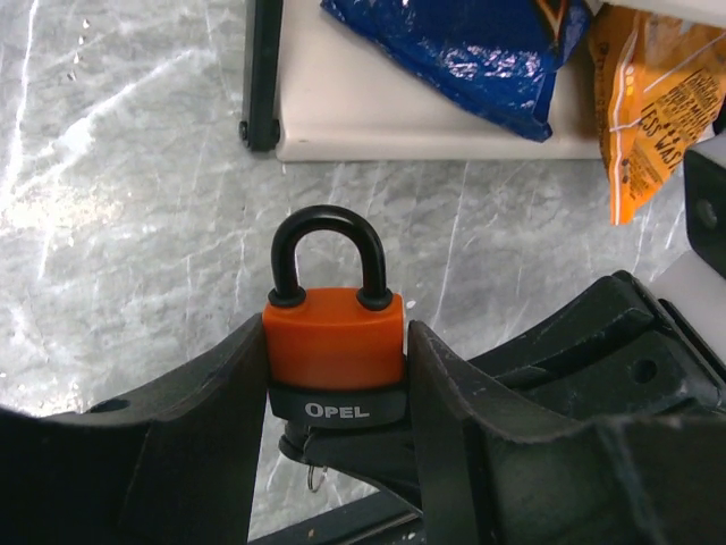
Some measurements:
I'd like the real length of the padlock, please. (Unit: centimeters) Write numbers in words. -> Seven centimetres.
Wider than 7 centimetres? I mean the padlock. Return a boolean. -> False
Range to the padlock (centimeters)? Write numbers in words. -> Thirteen centimetres.
